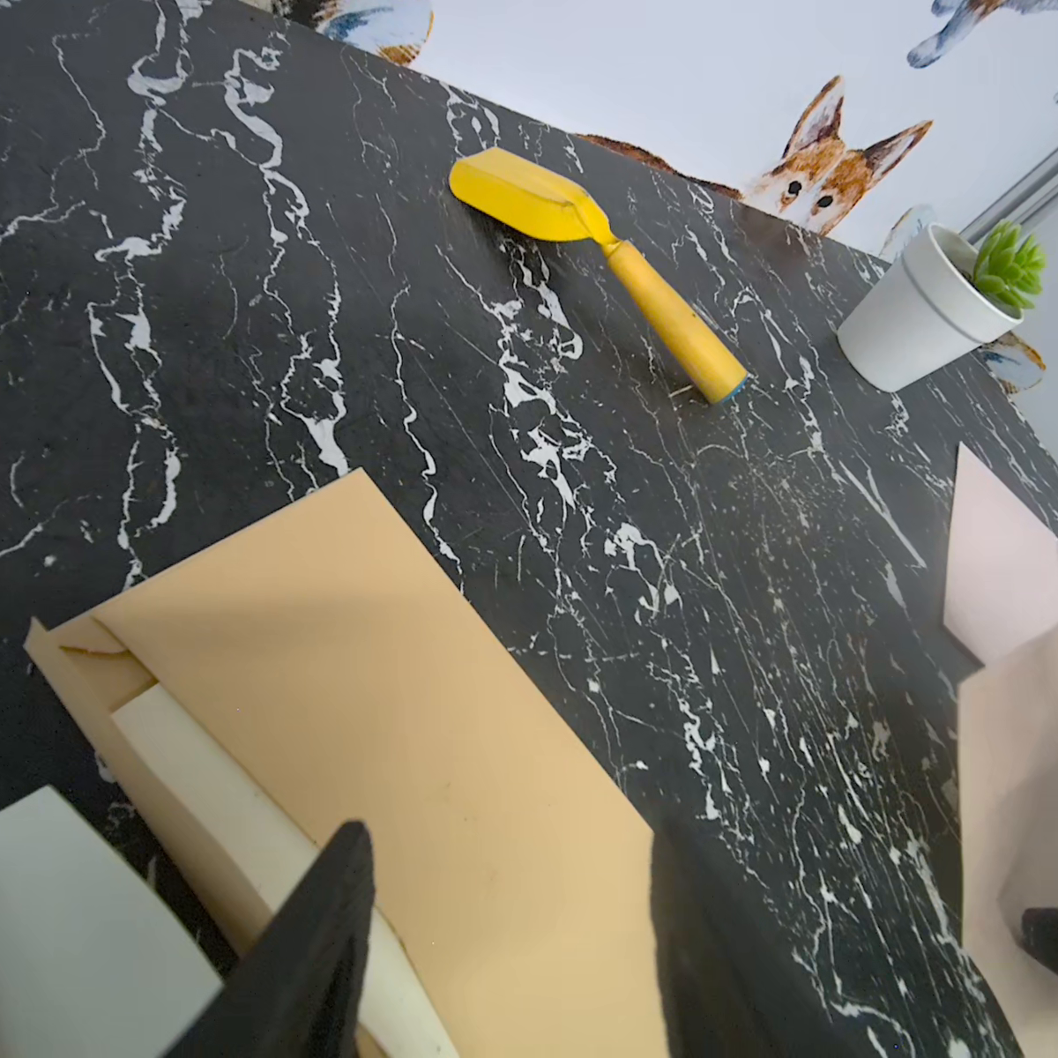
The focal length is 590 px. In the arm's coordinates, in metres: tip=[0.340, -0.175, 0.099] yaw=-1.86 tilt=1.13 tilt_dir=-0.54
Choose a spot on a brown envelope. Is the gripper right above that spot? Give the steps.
Brown envelope: pixel (420, 659)
Where the gripper would land: (368, 890)
Gap right in the picture: about 0.008 m
Gap up in the picture: about 0.062 m
Picture right, in the arm's axes = (cos(yaw), sin(yaw)) = (cos(-1.86), sin(-1.86)) = (-0.285, -0.958)
Picture up, in the arm's axes = (-sin(yaw), cos(yaw)) = (0.958, -0.285)
Move = gap right * picture right + gap up * picture up = 0.008 * (-0.285, -0.958) + 0.062 * (0.958, -0.285) = (0.057, -0.025) m
Target = tip + move = (0.340, -0.175) + (0.057, -0.025) = (0.397, -0.200) m
Length of the move = sqrt(0.057^2 + (-0.025)^2) = 0.062 m
Lined up (within 0.02 m)? 0.062 >= 0.02, so no
